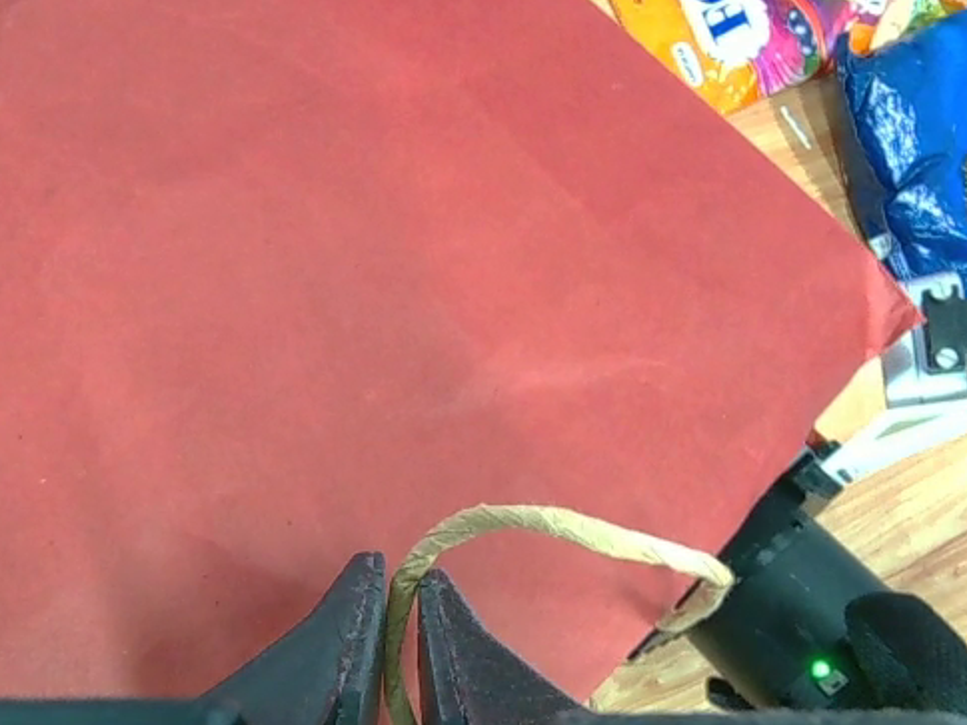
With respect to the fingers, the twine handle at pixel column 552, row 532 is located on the right.
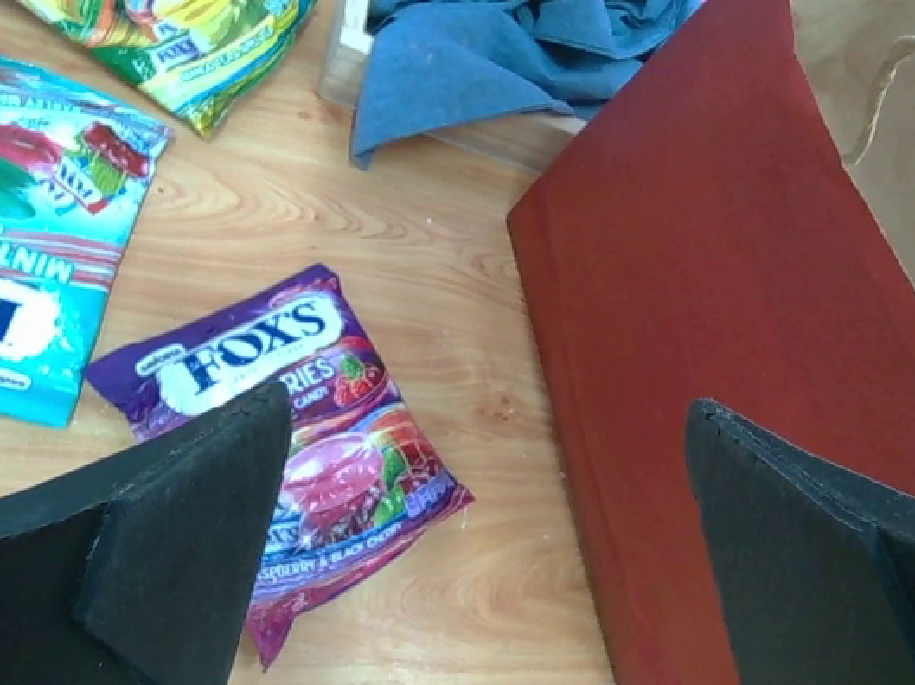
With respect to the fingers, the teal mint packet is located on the left.
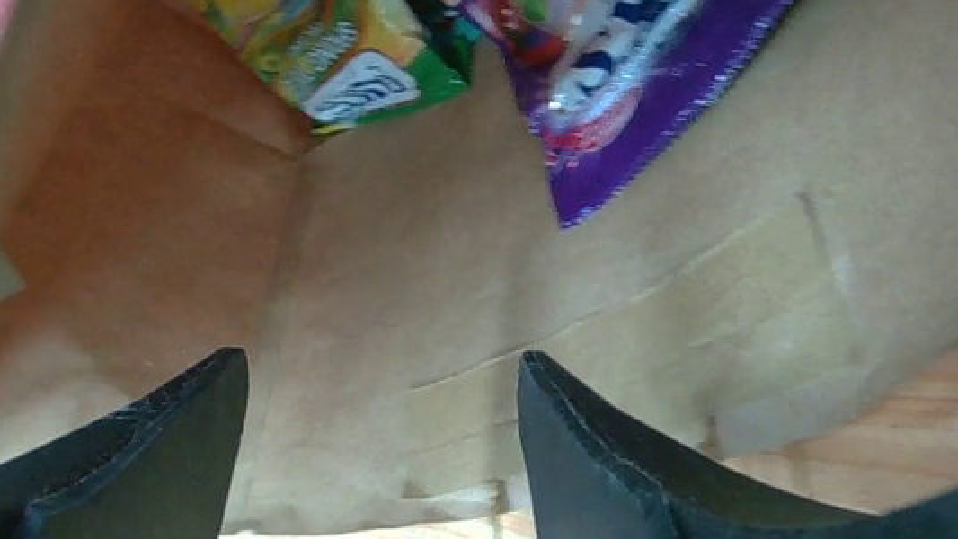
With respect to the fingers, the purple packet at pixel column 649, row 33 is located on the right.
